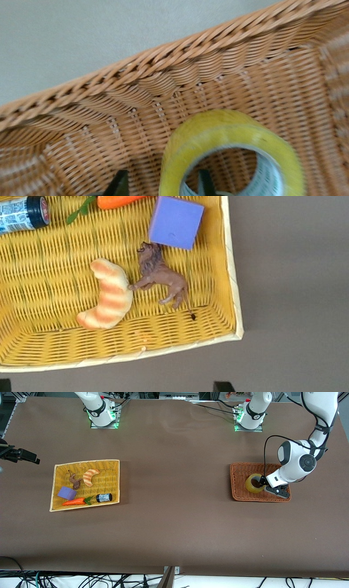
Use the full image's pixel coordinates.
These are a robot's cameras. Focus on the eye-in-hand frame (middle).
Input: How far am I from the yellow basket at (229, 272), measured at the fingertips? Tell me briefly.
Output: About 31.9 centimeters straight-line.
